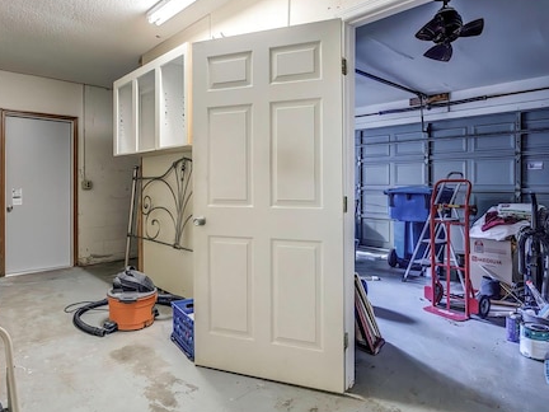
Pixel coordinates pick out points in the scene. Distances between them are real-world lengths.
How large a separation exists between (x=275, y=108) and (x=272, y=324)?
52.2 inches

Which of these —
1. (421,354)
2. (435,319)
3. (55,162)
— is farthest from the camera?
(55,162)

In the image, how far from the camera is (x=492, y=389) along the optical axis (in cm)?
234

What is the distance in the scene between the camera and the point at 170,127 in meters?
3.21

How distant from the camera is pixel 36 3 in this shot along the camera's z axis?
8.79 feet

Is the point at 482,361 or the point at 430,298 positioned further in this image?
the point at 430,298

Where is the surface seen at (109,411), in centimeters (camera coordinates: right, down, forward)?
(-89, 110, 189)

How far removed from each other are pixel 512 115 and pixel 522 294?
110 inches

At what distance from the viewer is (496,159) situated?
5676 millimetres

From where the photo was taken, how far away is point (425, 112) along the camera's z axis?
6.16 meters

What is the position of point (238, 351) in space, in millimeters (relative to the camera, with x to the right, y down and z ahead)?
(-244, 927, 2325)

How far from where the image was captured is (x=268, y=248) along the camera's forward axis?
223 centimetres

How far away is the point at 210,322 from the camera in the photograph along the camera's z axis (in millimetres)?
2377

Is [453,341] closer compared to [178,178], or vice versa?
[453,341]

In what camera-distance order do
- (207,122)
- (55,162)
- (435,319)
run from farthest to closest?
(55,162)
(435,319)
(207,122)

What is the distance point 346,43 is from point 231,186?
3.58 feet

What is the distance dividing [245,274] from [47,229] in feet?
12.5

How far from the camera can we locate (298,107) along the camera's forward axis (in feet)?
6.98

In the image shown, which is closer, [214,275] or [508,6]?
[214,275]

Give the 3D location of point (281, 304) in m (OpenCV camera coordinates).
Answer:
(0.03, 0.60, 2.23)

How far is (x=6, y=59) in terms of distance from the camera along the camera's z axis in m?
3.84

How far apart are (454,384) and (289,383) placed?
1.01m

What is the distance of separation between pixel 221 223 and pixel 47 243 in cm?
369
